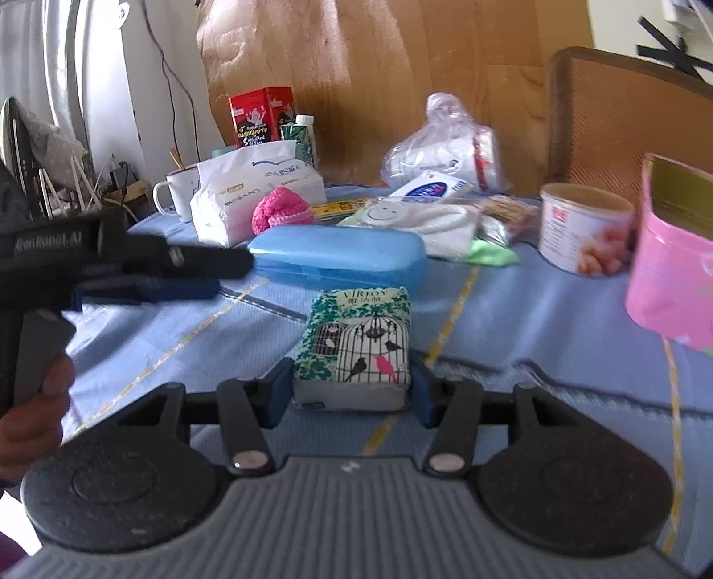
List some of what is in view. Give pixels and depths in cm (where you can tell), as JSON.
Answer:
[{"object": "tied plastic bag", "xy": [445, 147], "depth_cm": 39.9}, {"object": "blue glasses case", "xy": [338, 256]}, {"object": "pink box", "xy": [673, 271]}, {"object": "tin can", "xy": [584, 227], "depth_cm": 19.4}, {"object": "blue cloth-covered bench", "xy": [535, 320], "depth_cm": 17.8}, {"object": "white tissue packet", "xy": [254, 196]}]

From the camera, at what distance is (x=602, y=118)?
0.302m

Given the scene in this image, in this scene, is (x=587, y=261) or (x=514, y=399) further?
(x=587, y=261)

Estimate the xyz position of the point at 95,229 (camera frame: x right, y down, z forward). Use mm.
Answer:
(-80, -18, 83)

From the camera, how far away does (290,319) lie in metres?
0.220

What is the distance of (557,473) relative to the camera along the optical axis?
4.6cm

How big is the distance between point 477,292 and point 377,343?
113mm

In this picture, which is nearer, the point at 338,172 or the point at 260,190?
the point at 260,190

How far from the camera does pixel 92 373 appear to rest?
0.636ft

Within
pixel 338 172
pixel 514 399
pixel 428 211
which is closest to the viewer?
pixel 514 399

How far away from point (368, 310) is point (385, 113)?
46.6 centimetres

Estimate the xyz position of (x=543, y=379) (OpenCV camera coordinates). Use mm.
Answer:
(98, 46, 141)

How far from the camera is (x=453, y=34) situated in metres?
0.373

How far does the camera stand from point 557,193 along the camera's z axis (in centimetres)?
22.9

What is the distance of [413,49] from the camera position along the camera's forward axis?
1.365 feet

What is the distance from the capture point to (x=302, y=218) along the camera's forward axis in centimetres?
29.6

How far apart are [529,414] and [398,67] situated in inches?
21.10

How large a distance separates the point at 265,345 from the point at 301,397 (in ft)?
0.262
